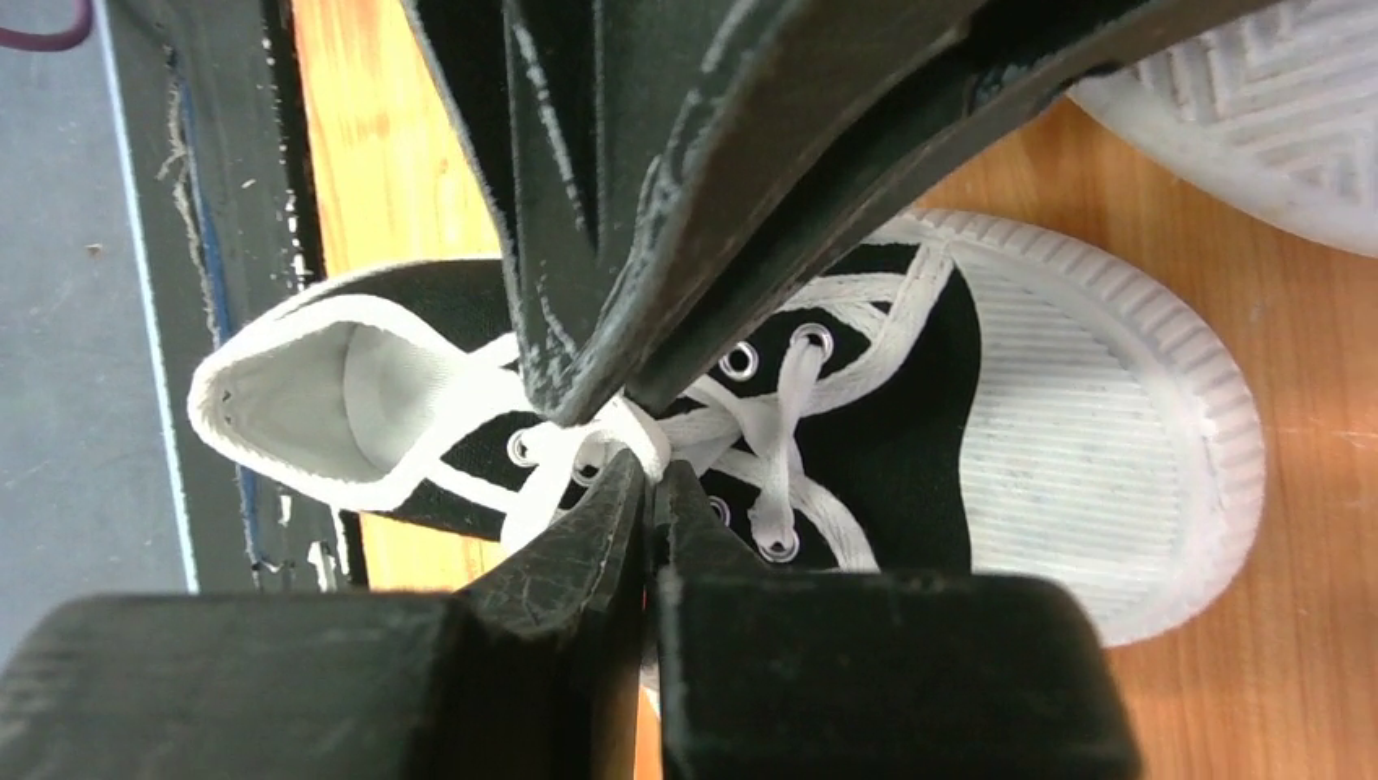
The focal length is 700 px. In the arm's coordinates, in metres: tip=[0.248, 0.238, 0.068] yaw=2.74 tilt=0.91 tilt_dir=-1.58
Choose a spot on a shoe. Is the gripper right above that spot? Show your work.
Shoe: at (1247, 106)
Going straight down, the gripper lands at: (751, 438)
Error right in the picture ~ 0.101 m
Error up in the picture ~ 0.064 m
Picture right, in the arm's axes = (cos(yaw), sin(yaw)) = (cos(2.74), sin(2.74)) = (-0.920, 0.391)
Picture up, in the arm's axes = (-sin(yaw), cos(yaw)) = (-0.391, -0.920)
Move = error right * picture right + error up * picture up = 0.101 * (-0.920, 0.391) + 0.064 * (-0.391, -0.920) = (-0.118, -0.019) m
Goal = tip + move = (0.248, 0.238) + (-0.118, -0.019) = (0.130, 0.219) m
Distance to move = sqrt((-0.118)**2 + (-0.019)**2) = 0.120 m
Lined up (within 0.02 m)? 0.120 >= 0.02, so no
